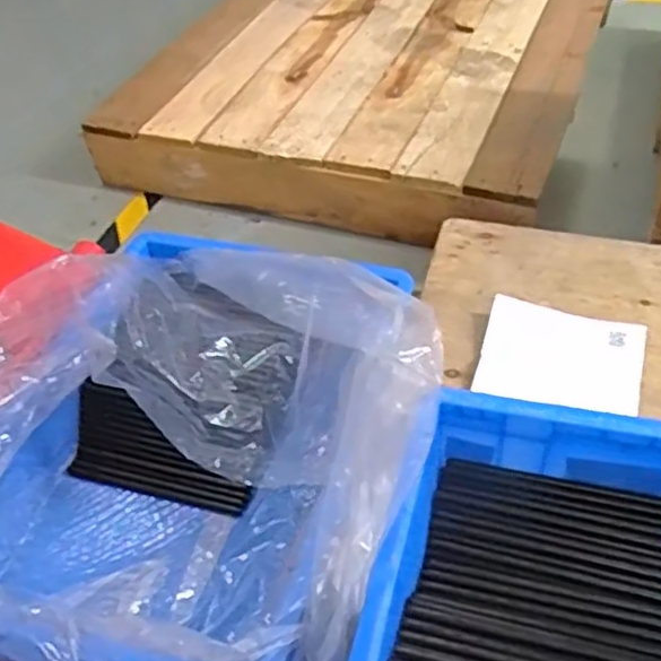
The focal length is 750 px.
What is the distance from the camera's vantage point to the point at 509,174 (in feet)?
3.243

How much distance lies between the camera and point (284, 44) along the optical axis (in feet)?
4.288

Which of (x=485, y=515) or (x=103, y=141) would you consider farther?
(x=103, y=141)

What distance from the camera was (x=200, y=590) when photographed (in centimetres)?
63.6

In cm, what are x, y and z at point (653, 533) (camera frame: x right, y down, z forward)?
(24.1, 15.1, 55.9)

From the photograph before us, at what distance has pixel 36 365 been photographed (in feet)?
2.183

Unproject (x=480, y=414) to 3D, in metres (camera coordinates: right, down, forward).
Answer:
(0.115, 0.064, 0.575)

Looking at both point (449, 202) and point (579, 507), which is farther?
point (449, 202)

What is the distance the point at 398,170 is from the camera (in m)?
1.007

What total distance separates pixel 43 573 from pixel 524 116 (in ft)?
2.820

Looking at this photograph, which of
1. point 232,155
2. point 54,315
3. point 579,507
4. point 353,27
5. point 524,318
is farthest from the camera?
point 353,27

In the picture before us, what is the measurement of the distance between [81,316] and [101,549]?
8.23 inches

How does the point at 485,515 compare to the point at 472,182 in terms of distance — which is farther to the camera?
the point at 472,182

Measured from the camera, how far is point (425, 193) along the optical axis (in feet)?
3.316

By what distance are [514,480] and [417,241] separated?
1.700 ft

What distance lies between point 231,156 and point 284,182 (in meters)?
0.088

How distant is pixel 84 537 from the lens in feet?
2.256

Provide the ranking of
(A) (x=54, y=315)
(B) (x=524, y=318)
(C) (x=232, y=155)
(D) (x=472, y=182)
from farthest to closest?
(C) (x=232, y=155)
(D) (x=472, y=182)
(B) (x=524, y=318)
(A) (x=54, y=315)

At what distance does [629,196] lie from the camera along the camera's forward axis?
1.147 meters

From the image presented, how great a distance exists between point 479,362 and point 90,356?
36.3 cm

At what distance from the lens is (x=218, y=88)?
1225 millimetres

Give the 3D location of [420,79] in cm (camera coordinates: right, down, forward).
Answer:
(14.8, -41.0, 120.0)

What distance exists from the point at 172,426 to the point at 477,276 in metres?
0.387
